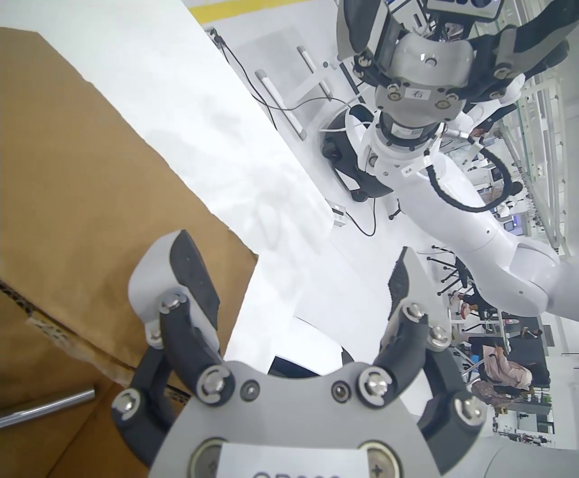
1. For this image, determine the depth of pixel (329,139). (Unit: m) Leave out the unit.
1.558
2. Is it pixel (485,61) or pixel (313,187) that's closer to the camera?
pixel (485,61)
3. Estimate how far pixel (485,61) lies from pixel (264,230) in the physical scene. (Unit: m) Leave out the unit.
0.314
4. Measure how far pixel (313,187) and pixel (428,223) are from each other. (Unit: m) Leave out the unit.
0.241
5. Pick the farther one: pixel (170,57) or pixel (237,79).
pixel (237,79)
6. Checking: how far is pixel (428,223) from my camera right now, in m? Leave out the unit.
0.323
